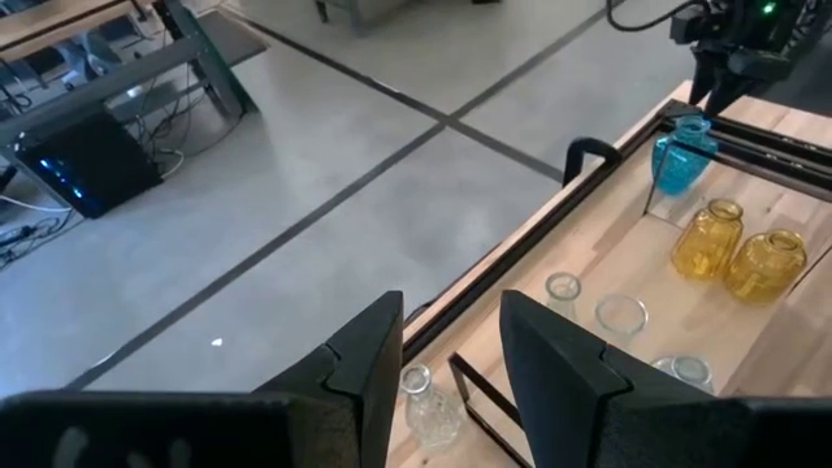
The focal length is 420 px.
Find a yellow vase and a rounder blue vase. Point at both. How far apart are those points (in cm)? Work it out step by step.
Yellow vase: pixel (700, 258), depth ≈ 53.2 cm
Rounder blue vase: pixel (685, 164), depth ≈ 65.4 cm
Offset across the image ≈ 15.3 cm
Depth offset = 65.4 - 53.2 = 12.2 cm
Straight-line distance = sqrt(offset across the image^2 + depth offset^2) = sqrt(15.3^2 + 12.2^2) = 19.6 cm
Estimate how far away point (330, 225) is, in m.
2.056
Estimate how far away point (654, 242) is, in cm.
60.8
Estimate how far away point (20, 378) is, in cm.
180.7
